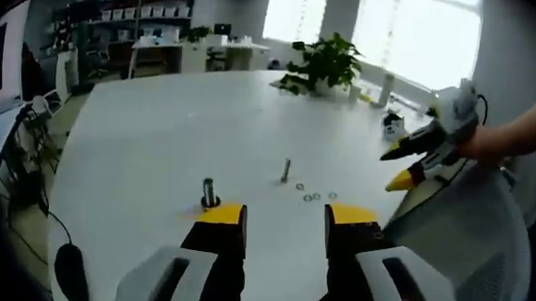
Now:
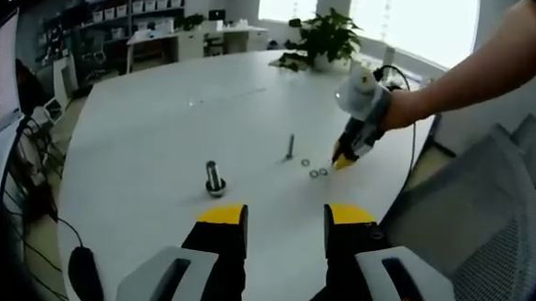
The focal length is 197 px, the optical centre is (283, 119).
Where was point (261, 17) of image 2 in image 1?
[265, 35]
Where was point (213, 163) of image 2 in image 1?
[210, 181]
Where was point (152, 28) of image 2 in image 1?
[158, 35]
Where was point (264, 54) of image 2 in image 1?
[266, 73]
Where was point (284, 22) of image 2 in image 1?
[287, 43]
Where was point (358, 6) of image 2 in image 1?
[361, 32]
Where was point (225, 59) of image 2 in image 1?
[227, 76]
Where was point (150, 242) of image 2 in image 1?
[141, 250]
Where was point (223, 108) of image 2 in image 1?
[222, 125]
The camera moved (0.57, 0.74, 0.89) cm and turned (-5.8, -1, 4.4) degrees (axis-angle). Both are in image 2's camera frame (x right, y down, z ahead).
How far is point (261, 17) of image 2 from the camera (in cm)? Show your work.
In image 1: (265, 35)
Lens distortion: too large to triangulate
Depth by eye ≈ 423.4 cm
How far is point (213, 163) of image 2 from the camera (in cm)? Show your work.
In image 1: (210, 181)
Lens distortion: too large to triangulate
Depth by eye ≈ 28.9 cm
